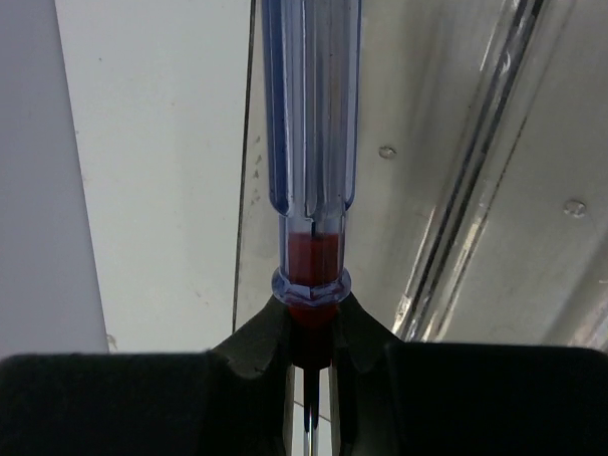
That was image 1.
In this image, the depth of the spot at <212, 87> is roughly 0.22 metres.
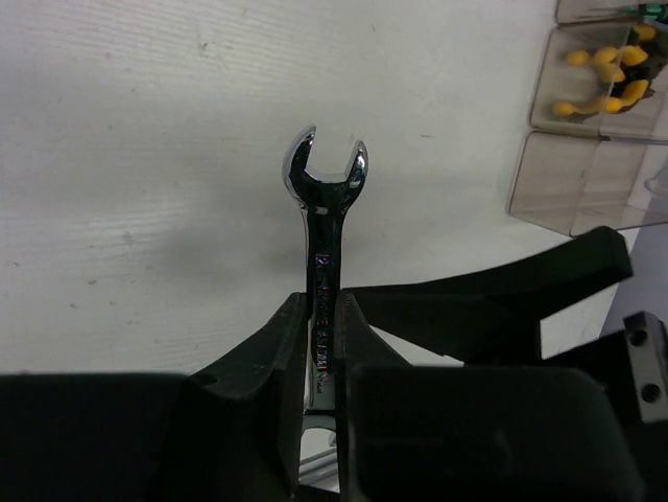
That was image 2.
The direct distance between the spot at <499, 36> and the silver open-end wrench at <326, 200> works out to 0.25 metres.
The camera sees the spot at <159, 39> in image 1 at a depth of 0.22 metres.
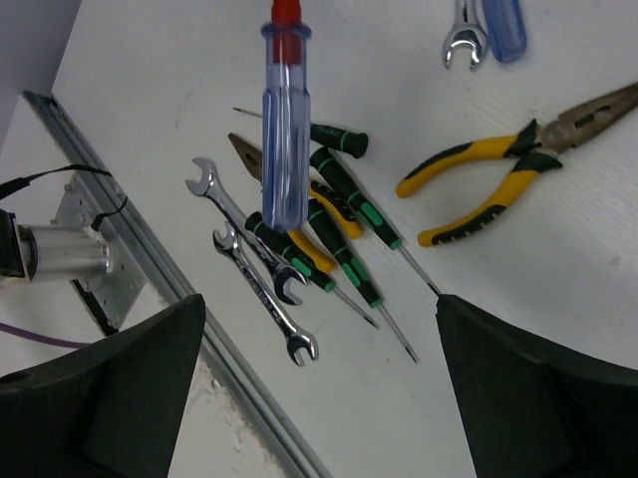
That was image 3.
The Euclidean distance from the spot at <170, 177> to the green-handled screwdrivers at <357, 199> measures 0.23 metres.
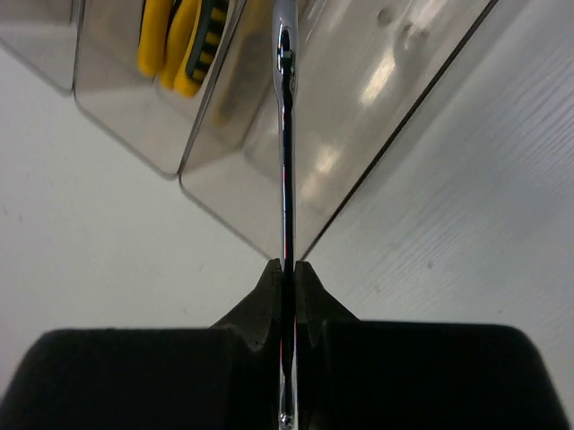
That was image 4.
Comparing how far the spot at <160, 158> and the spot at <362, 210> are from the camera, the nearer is the spot at <362, 210>.
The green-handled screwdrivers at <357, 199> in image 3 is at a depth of 0.29 metres.
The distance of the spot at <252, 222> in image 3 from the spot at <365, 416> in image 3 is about 0.18 metres.
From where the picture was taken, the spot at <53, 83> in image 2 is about 0.17 metres away.
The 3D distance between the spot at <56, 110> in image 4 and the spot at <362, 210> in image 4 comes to 0.27 metres.
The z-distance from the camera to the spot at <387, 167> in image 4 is 0.19 metres.
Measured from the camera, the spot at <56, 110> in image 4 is 0.30 metres away.
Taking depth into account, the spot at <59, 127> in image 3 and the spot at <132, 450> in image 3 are 0.59 metres apart.
